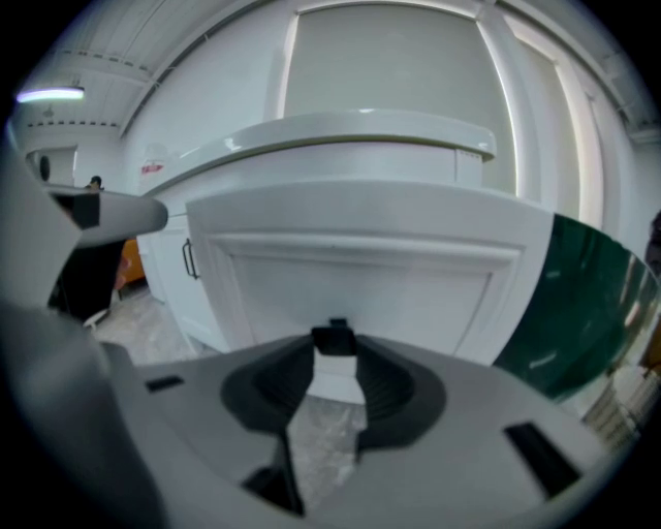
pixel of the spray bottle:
not visible
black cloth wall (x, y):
not in the image
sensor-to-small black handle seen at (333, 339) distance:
10.1 centimetres
